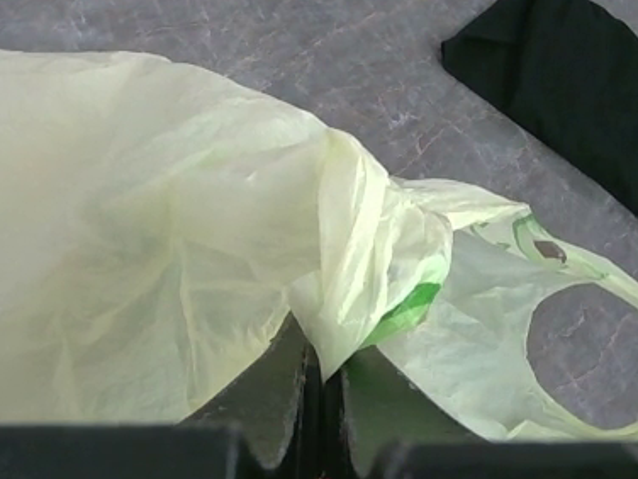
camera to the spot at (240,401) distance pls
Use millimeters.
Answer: approx. 88 mm
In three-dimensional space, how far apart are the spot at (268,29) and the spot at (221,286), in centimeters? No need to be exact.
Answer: approx. 39 cm
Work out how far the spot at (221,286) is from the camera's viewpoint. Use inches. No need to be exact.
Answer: approx. 6 in
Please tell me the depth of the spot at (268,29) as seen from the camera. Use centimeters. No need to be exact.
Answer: approx. 51 cm
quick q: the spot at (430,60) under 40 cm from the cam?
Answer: no
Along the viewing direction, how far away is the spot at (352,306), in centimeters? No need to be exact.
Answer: approx. 11 cm
